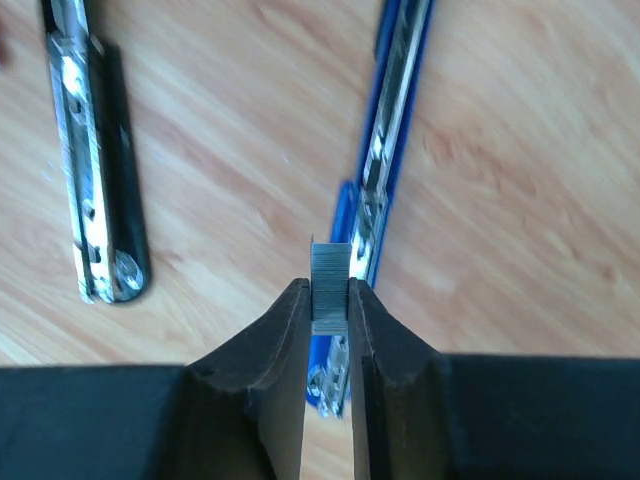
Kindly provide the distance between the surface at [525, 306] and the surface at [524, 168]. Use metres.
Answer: Approx. 0.094m
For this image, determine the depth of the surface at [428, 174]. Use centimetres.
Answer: Approx. 26.8cm
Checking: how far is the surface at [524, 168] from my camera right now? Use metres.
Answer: Approx. 0.270m
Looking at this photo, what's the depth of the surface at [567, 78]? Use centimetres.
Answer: Approx. 26.0cm
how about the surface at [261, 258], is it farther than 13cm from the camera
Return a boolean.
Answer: True
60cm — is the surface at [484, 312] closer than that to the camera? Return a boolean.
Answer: True
